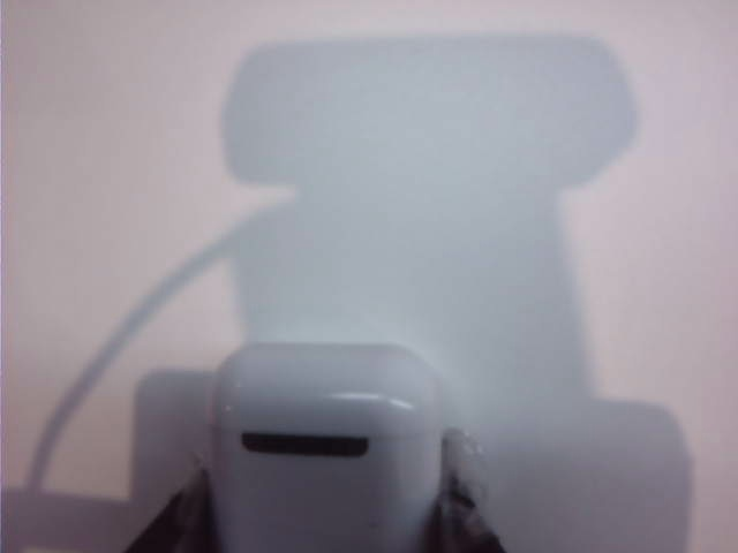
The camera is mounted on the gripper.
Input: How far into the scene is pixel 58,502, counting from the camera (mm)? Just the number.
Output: 121
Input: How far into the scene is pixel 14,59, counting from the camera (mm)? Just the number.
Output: 123
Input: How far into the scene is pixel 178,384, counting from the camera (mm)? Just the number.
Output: 117
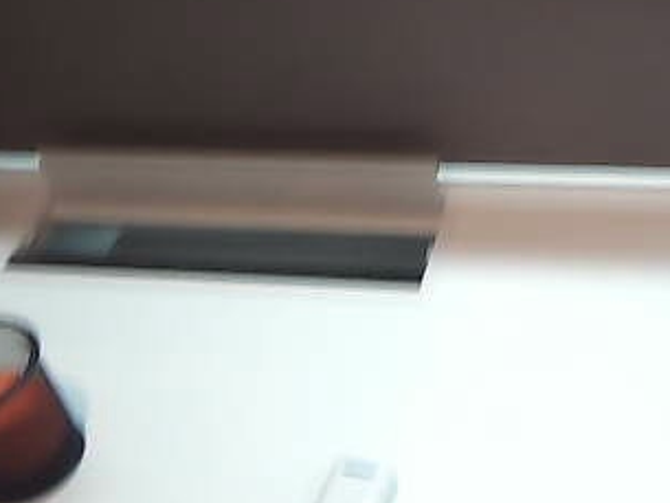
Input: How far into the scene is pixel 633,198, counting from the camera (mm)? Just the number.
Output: 826
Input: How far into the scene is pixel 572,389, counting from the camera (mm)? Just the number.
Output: 681
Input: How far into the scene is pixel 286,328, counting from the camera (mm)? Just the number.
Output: 788
